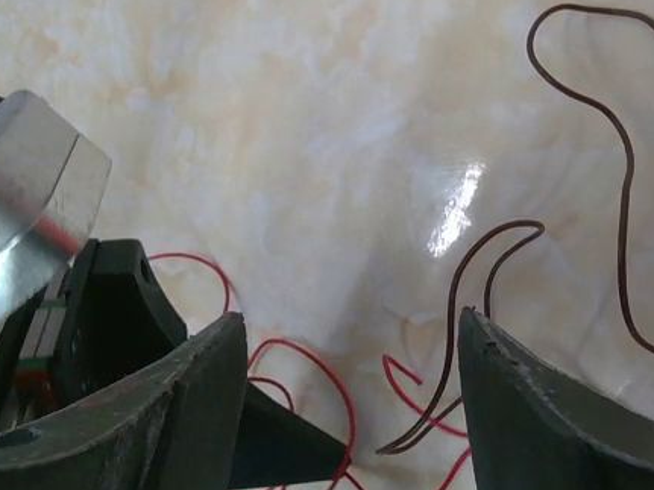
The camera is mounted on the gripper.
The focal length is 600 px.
Q1. Guess how far pixel (275, 301) is from the lens. Answer in meters.
A1. 0.268 m.

Q2. Give the depth of pixel (647, 299) relative to the camera. Answer in meters.
A2. 0.169 m.

Q3. Camera distance of pixel (386, 311)? Answer in meters.
A3. 0.229 m.

Q4. Of pixel (369, 50) and pixel (496, 254), which has the smaller depth?
A4. Pixel (496, 254).

Q5. Depth of pixel (574, 422) from the viewer? Answer in meters.
A5. 0.079 m.

Q6. Determine whether pixel (290, 252) is positioned at a distance of less than 0.13 m from the camera. Reply YES or NO.
A6. NO.

Q7. Measure the straight-line distance from pixel (496, 254) to pixel (574, 422). Answer in meters.
A7. 0.125 m.

